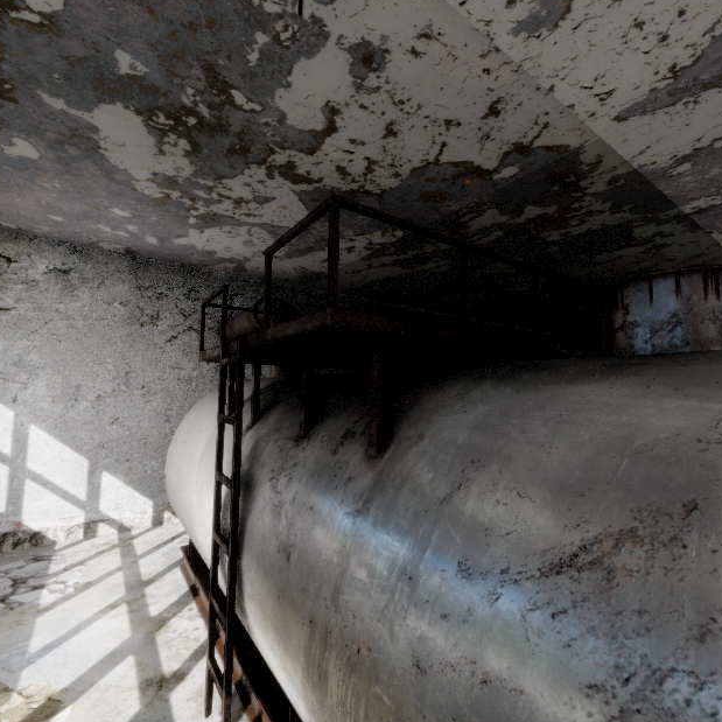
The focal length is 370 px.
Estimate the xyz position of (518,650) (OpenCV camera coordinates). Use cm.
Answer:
(56, 103, 133)

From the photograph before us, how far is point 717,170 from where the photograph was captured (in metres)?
5.66

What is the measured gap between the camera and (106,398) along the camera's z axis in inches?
359

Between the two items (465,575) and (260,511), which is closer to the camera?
(465,575)

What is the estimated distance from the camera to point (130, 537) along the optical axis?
883cm

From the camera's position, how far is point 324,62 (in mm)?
3904

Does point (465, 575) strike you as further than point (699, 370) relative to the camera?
No

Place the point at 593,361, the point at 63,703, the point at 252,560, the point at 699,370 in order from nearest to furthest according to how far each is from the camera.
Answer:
the point at 699,370, the point at 593,361, the point at 252,560, the point at 63,703

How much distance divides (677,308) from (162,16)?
484 cm

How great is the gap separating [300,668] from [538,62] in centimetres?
575

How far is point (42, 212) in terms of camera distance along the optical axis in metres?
7.40

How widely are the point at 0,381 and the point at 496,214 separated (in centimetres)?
1088

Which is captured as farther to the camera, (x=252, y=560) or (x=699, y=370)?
(x=252, y=560)

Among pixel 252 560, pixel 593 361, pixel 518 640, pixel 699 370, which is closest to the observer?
pixel 518 640

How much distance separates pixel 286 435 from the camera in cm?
370

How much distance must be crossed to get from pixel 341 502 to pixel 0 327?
965 centimetres

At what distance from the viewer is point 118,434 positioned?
9.22m

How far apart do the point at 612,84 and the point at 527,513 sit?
497 centimetres

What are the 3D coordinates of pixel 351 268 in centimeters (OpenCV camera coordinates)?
(-26, -260, 1050)

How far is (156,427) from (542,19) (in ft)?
34.7

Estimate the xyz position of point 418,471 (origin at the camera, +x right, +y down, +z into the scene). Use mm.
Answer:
(330, 639, 2153)

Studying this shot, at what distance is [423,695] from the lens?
156 cm

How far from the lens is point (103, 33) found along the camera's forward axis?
3628 millimetres
